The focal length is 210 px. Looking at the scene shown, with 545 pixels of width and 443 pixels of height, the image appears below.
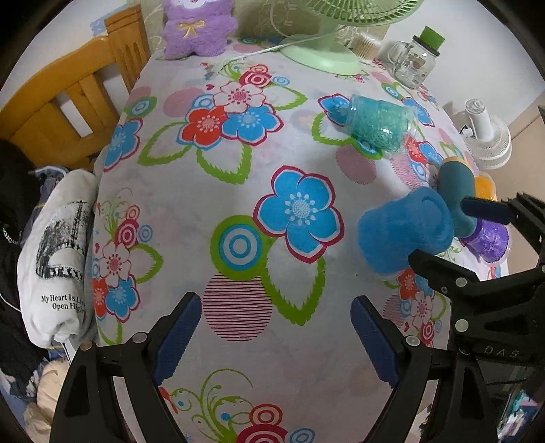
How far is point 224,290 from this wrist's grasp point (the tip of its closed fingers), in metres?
0.055

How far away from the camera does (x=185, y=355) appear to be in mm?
145

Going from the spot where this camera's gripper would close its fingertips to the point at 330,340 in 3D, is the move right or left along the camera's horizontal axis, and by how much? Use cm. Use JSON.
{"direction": "right", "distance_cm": 5.0}

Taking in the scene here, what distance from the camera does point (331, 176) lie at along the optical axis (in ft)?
0.689

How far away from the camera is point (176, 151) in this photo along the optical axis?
0.639 feet

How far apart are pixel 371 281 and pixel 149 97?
371 mm

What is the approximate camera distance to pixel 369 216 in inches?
6.82

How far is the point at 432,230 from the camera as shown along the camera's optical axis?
12.0 cm

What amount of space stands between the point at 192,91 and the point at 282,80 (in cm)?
13.6

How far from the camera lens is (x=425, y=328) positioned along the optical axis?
0.178 m

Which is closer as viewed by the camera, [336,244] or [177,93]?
[336,244]

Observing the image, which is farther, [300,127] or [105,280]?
[300,127]

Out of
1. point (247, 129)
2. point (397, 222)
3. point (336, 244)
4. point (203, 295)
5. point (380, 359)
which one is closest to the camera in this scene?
point (380, 359)

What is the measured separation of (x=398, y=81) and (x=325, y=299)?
52.0 centimetres

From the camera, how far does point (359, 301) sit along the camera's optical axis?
10.4 centimetres

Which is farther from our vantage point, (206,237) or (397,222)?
(206,237)

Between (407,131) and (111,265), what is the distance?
33.9cm

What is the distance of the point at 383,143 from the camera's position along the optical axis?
206mm

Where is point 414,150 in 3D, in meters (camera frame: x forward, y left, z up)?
(0.251, -0.216, 0.134)

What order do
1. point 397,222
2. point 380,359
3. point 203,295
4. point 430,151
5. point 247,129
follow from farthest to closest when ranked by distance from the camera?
1. point 430,151
2. point 247,129
3. point 203,295
4. point 397,222
5. point 380,359

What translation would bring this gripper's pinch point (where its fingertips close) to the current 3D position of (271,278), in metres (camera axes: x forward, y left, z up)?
(0.043, 0.002, 0.000)

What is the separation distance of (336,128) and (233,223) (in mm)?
178

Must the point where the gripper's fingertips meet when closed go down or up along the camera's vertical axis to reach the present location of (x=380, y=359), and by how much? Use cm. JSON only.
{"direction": "down", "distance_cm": 1.8}

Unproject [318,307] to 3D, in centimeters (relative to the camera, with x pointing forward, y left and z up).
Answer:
(17.2, -3.9, -6.1)

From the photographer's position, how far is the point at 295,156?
21.1 cm

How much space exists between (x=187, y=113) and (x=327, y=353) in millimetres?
304

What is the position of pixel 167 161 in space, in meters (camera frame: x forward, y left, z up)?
(0.190, 0.114, 0.081)
